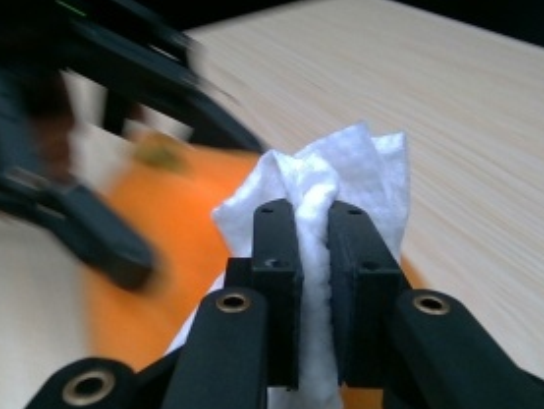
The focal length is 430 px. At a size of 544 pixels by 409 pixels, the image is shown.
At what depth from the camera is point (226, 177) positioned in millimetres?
141

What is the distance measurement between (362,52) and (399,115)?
0.473ft

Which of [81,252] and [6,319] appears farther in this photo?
[6,319]

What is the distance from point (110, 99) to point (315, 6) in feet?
1.685

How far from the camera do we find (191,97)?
0.544 ft

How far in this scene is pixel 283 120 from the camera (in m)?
0.382

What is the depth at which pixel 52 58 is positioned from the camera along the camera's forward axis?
0.162 meters

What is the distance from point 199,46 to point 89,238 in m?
0.448

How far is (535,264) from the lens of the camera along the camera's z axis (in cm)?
25.1

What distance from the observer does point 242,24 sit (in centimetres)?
57.5

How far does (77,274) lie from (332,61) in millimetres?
348

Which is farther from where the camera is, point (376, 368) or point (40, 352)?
point (40, 352)

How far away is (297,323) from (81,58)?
5.52 inches

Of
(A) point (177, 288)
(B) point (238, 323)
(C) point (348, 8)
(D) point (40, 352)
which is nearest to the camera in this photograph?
(B) point (238, 323)

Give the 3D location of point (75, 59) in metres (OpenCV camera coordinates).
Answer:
(-0.076, -0.056, 0.163)

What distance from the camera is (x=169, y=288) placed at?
110mm

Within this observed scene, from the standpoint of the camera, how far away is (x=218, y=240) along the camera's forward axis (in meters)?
0.118

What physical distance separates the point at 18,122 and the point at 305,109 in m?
0.294

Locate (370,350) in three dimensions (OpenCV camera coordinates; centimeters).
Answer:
(1.7, 2.6, 7.5)

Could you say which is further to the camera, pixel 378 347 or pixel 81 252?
pixel 81 252

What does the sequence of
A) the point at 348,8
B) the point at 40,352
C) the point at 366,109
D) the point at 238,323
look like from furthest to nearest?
the point at 348,8
the point at 366,109
the point at 40,352
the point at 238,323

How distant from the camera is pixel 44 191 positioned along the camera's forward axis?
12.2 centimetres

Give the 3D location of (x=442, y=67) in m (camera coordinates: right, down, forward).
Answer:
(0.181, -0.145, 0.455)
